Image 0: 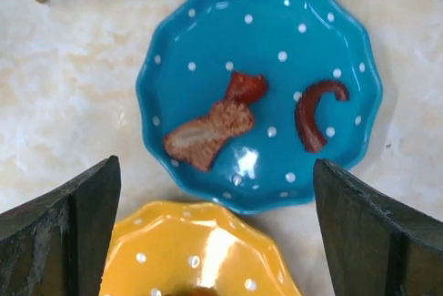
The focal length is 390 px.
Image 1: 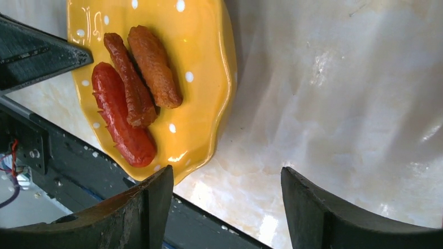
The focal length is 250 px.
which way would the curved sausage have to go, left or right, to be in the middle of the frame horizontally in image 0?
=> left
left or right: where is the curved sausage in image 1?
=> left
